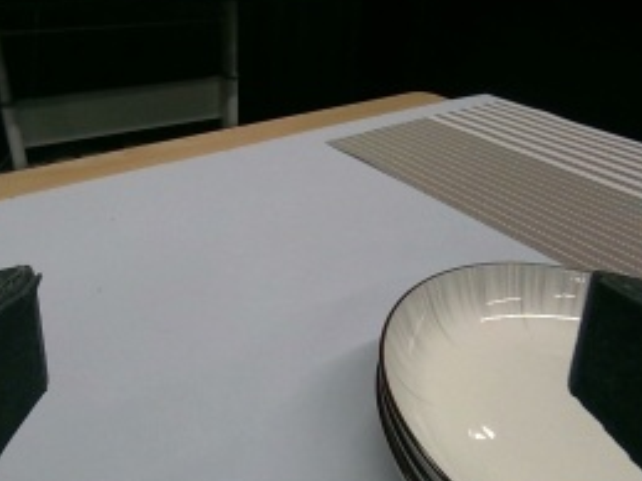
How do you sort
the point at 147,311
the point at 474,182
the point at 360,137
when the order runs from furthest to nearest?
the point at 360,137 → the point at 474,182 → the point at 147,311

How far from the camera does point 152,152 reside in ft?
1.746

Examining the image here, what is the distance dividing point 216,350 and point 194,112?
1.693 metres

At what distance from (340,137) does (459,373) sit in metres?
0.350

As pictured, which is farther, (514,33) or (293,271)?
(514,33)

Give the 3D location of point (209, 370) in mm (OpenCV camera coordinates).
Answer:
(-57, 67, 268)

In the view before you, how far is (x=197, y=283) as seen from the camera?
33.0cm

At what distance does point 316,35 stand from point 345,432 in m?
1.855

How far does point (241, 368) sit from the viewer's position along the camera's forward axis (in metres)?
0.273

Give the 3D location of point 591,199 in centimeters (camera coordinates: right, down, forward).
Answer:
(22.3, -3.3, 48.0)

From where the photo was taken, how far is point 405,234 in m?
0.408

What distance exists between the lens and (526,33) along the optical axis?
1.081 metres

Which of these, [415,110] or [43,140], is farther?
[43,140]

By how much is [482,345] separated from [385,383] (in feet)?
0.278

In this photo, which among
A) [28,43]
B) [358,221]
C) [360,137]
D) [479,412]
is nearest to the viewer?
[479,412]

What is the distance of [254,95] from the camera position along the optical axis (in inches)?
78.79

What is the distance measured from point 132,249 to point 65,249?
1.80 inches

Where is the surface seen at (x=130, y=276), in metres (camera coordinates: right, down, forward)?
(-0.121, 0.023, 0.330)

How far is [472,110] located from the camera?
26.58 inches

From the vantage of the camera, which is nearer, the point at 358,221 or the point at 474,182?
the point at 358,221

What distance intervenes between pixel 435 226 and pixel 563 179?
165 mm

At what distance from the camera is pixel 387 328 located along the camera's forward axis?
0.242m

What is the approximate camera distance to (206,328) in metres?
0.296
